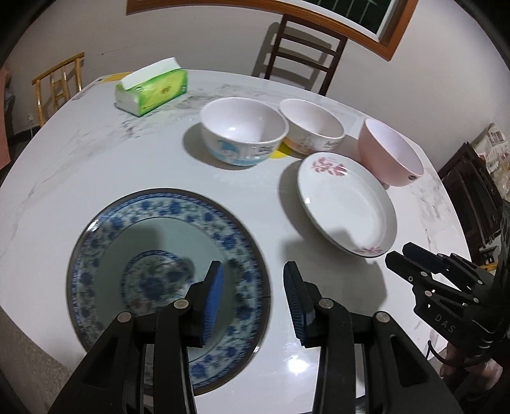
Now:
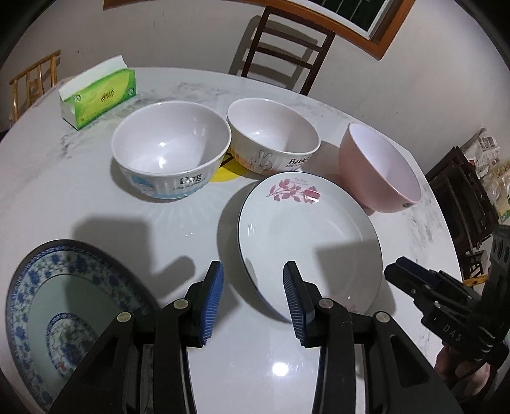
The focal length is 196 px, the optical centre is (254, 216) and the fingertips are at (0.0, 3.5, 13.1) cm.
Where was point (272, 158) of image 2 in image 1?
[314, 140]
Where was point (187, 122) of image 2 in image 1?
[248, 113]
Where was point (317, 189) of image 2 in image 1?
[345, 166]
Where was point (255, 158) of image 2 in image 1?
[302, 140]
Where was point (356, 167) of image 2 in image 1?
[373, 151]
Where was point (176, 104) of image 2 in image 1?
[240, 99]
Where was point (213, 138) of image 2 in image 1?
[268, 126]
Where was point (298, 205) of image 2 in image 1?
[332, 177]
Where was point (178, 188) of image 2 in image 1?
[255, 155]
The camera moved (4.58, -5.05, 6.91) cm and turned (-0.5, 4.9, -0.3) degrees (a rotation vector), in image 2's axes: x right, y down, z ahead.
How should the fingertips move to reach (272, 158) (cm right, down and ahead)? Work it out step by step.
Match in image 1: (314, 140)
Lens distortion: too large to triangulate
Estimated depth ≈ 18.7 cm
Right of the camera ≈ 1.8 cm
Down from the camera ≈ -5.8 cm
From the fingertips = (right, down, depth) − fingertips = (1.8, -5.8, 18.7) − (0.0, 3.5, 13.1) = (1.8, -9.3, 5.6) cm
Between the fingers? no
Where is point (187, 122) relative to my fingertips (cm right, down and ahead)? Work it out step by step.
Match in image 1: (248, 113)
Lens distortion: too large to triangulate
Estimated depth ≈ 19.6 cm
Right of the camera ≈ -7.6 cm
Down from the camera ≈ -10.7 cm
From the fingertips = (right, down, depth) − fingertips = (-7.6, -10.7, 19.6) − (0.0, 3.5, 13.1) = (-7.6, -14.2, 6.5) cm
Between the fingers? no
